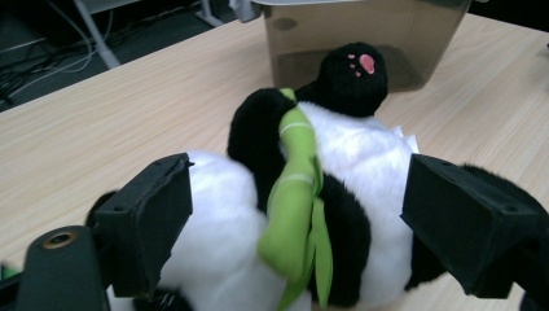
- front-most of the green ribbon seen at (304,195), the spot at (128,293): The spot at (128,293)
